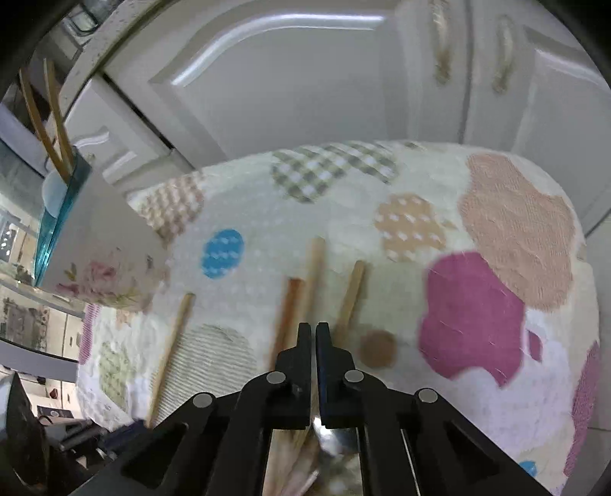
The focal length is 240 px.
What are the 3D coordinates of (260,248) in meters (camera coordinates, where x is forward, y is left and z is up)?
(0.166, 0.034, 0.016)

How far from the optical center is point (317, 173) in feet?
0.56

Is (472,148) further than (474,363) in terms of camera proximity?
Yes

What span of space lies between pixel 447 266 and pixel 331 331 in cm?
8.0

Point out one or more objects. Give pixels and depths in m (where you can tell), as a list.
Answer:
- holder (73, 244)
- chopsticks (306, 290): 0.144 m

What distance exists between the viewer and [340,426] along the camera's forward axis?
6.5cm

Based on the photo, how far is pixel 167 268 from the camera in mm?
192

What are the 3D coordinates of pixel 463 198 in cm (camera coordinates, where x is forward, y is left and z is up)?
(13.2, -10.7, 5.0)

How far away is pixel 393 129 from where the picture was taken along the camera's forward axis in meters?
0.24

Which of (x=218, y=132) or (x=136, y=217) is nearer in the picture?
(x=136, y=217)

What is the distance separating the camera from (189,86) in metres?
0.20

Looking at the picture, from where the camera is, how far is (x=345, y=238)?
149mm

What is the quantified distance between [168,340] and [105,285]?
71 millimetres

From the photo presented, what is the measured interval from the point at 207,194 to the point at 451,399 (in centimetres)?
25.2

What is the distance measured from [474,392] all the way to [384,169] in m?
0.16

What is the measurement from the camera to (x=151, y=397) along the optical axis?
14.8cm

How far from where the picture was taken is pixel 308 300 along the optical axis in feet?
0.46
